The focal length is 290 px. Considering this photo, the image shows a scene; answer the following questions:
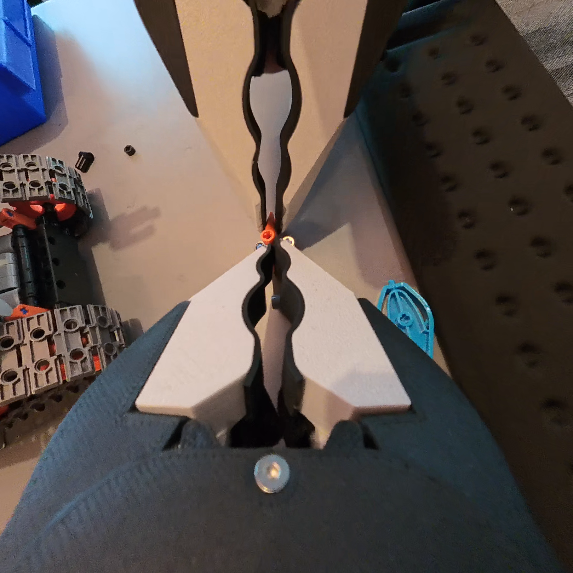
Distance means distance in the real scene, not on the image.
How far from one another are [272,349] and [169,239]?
0.105m

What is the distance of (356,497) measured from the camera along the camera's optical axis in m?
0.048

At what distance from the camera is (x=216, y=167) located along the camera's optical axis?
0.201 meters

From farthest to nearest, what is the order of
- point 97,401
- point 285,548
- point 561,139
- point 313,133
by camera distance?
point 561,139, point 313,133, point 97,401, point 285,548

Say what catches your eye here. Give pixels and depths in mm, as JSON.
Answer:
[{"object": "black studded mat", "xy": [505, 229], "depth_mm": 138}, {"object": "loose black pin", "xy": [84, 160], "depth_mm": 217}, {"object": "pale table", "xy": [163, 192], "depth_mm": 203}]

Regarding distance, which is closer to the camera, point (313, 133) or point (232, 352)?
point (232, 352)

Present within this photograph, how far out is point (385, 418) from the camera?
6.4 centimetres

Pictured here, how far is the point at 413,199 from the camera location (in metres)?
0.153

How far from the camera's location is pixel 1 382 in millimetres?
119

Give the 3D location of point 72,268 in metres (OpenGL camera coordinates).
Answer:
(-0.137, 0.012, -0.175)

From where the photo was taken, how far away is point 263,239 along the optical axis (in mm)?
148

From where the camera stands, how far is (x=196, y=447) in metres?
0.056

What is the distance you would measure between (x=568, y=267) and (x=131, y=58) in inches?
14.00

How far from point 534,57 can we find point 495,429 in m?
0.196

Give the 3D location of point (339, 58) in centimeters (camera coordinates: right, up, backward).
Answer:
(1.8, 8.2, -10.0)

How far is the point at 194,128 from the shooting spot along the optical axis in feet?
0.701

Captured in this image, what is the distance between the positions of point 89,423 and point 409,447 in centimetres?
6.6

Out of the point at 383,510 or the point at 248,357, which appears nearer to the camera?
the point at 383,510
